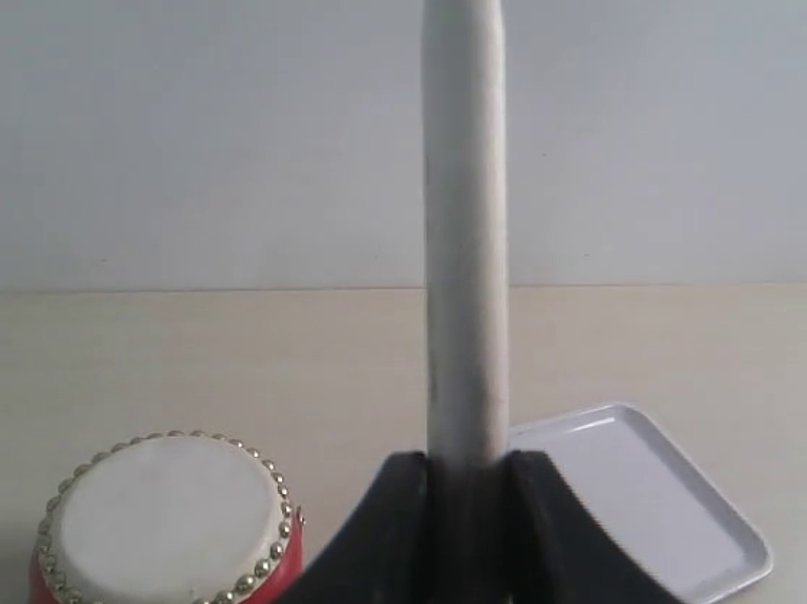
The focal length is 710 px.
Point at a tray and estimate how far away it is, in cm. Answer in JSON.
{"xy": [647, 494], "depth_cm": 58.8}
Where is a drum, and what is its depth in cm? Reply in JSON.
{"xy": [168, 541], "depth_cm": 35.8}
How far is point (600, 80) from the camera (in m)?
0.669
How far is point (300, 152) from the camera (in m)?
0.631
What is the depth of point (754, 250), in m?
0.883
